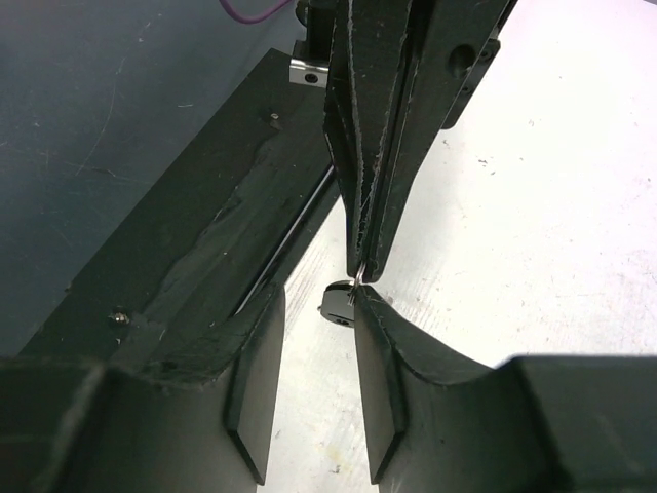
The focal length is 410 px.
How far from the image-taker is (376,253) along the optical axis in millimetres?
145

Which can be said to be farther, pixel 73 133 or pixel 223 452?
pixel 73 133

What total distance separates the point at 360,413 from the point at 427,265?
139 millimetres

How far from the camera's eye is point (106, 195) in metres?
0.375

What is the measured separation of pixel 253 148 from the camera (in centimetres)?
40.5

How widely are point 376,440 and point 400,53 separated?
108 mm

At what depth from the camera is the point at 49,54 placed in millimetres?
443

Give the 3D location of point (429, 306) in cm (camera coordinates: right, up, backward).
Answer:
(8.9, -5.3, -34.8)

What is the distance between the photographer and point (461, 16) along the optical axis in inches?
4.53

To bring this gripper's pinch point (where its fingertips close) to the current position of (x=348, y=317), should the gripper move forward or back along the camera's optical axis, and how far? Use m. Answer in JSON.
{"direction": "forward", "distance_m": 0.024}

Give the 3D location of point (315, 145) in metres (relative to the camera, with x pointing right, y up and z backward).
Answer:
(-0.011, 0.101, -0.411)

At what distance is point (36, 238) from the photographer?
35.5cm

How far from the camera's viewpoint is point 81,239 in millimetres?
356

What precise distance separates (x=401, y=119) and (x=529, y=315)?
0.286 meters

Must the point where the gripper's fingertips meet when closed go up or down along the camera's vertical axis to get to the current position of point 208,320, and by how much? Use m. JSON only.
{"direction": "down", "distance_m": 0.044}

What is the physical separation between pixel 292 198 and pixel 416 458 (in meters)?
0.333

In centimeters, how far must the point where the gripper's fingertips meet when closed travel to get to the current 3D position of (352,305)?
2.1

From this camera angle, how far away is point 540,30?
0.501 meters

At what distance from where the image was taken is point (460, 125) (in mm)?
431

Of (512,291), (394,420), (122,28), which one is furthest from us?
(122,28)

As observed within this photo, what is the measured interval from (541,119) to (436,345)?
441 millimetres

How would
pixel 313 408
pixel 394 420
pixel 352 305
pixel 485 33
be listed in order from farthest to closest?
1. pixel 313 408
2. pixel 352 305
3. pixel 485 33
4. pixel 394 420

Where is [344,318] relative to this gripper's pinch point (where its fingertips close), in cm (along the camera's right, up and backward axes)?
(1.1, -1.4, -2.8)

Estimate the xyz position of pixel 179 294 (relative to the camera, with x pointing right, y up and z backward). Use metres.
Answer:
(-0.124, -0.041, -0.341)

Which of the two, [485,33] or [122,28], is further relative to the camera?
[122,28]

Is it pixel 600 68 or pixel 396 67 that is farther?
pixel 600 68

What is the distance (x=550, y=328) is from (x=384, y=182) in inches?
11.30
